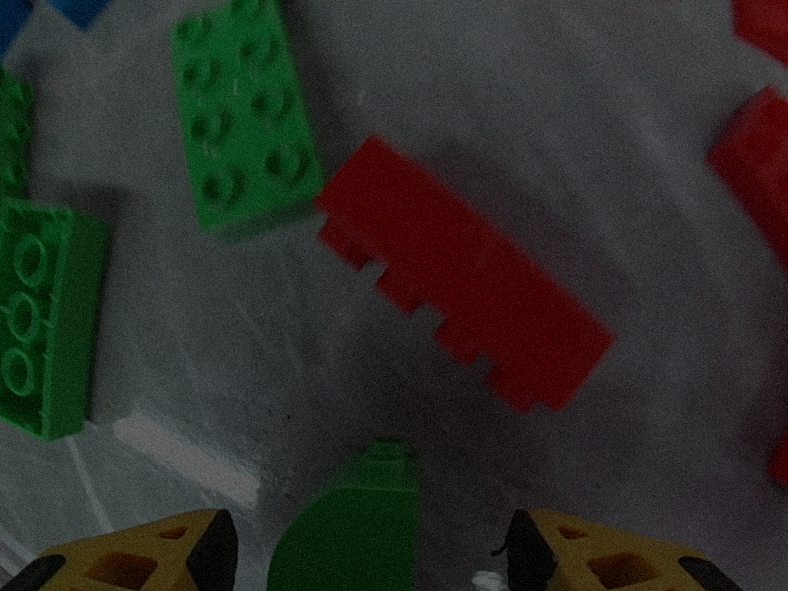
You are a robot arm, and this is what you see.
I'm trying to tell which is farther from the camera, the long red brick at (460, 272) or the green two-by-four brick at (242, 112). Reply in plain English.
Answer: Between the green two-by-four brick at (242, 112) and the long red brick at (460, 272), the one that lies farther from the camera is the green two-by-four brick.
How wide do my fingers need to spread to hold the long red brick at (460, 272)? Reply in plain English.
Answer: For the long red brick at (460, 272), the width is 1.9 centimetres.
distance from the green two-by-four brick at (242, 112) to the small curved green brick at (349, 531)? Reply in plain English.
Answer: The distance of the green two-by-four brick at (242, 112) from the small curved green brick at (349, 531) is about 9.7 centimetres.
